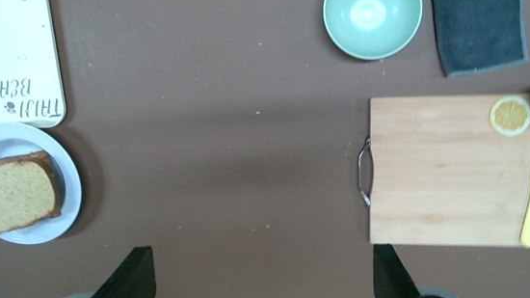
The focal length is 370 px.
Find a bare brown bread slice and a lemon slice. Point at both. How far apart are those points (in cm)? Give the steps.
Bare brown bread slice: pixel (18, 188), depth: about 59.5 cm
Lemon slice: pixel (511, 113), depth: about 54.8 cm
Offset across the image: about 77.4 cm
Depth offset = 59.5 - 54.8 = 4.7 cm
Straight-line distance = sqrt(offset across the image^2 + depth offset^2) = sqrt(77.4^2 + 4.7^2) = 77.5 cm
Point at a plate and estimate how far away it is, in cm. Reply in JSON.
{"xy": [3, 140], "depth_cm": 62.6}
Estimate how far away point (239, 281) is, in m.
0.651
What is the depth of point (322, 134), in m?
0.595
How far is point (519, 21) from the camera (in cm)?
53.7
